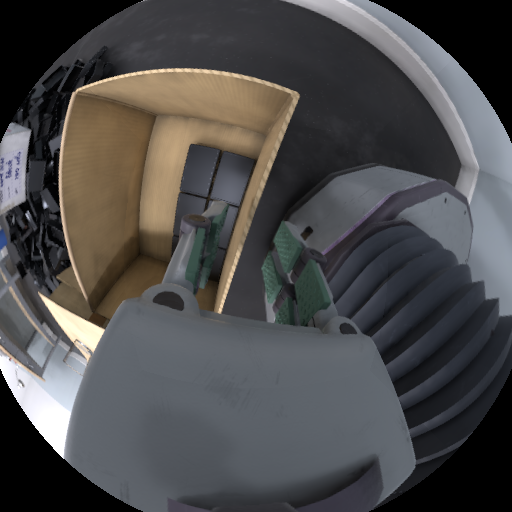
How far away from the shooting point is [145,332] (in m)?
0.026

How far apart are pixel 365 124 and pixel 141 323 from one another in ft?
1.689

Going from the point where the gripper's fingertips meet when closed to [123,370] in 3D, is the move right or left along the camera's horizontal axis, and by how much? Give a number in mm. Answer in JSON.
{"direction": "left", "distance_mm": 16}

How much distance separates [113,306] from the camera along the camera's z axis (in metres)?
0.264

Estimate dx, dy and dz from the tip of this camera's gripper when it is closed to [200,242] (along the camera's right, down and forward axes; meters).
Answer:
(-0.016, 0.000, -0.062)

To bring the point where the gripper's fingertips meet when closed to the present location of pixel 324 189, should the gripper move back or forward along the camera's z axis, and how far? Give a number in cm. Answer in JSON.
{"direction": "forward", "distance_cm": 14.2}

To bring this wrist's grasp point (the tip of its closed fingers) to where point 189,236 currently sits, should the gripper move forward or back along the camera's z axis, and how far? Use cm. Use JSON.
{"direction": "back", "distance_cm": 5.6}

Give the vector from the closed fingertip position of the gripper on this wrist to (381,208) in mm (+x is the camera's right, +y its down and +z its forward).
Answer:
(141, -45, 12)

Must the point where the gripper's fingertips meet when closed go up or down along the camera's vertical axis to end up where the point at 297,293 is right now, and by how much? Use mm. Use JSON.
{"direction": "down", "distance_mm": 26}

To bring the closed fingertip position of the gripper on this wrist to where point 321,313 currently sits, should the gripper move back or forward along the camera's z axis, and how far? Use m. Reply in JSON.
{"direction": "back", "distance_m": 0.067}

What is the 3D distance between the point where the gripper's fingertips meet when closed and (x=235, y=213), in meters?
0.248

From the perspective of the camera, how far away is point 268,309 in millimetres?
330

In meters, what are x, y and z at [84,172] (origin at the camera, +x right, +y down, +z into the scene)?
(-0.261, -0.127, 0.136)

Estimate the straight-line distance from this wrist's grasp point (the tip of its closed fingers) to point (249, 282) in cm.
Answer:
38.6

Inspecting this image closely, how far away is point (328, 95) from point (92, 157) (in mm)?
486

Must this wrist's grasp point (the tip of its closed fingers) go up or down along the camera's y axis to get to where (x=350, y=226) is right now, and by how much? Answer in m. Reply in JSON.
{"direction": "up", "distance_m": 0.028}

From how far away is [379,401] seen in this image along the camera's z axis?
0.077 ft

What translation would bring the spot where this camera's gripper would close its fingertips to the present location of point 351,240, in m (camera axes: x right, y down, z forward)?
(0.099, -0.009, 0.015)

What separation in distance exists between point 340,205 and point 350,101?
326 millimetres

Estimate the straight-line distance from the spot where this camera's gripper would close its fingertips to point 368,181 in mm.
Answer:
213
